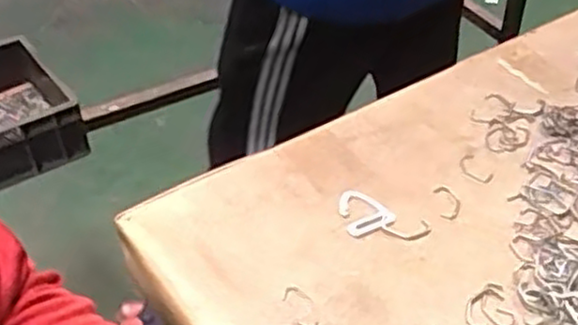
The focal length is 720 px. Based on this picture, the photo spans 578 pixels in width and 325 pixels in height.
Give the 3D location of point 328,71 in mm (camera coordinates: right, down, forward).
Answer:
(65, -140, 1140)

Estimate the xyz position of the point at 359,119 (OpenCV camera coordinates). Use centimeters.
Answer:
(6.1, -3.5, 60.8)

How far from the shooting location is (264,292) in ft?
1.572

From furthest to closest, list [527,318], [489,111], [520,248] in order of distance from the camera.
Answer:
[489,111]
[520,248]
[527,318]

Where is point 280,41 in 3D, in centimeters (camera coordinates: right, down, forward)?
(-0.8, -15.0, 93.0)

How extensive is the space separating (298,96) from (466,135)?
1.969ft

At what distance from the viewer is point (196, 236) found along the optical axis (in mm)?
519

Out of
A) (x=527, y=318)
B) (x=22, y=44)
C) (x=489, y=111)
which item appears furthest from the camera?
(x=22, y=44)

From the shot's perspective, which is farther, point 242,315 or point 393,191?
point 393,191

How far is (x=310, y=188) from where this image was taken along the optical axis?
554 millimetres

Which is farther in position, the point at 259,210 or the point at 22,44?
the point at 22,44

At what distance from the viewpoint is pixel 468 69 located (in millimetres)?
668

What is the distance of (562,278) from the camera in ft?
1.545

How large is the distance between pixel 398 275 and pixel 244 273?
0.105m

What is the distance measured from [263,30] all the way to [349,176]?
42.7cm

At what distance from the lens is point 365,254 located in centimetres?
50.4

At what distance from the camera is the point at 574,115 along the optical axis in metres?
0.612

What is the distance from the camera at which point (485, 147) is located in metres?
0.585

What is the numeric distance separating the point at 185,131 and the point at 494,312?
154.0cm

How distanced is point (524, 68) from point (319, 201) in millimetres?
266

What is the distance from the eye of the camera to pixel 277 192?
0.553 metres

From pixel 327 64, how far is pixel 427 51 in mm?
158

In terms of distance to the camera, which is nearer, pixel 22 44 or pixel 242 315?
pixel 242 315
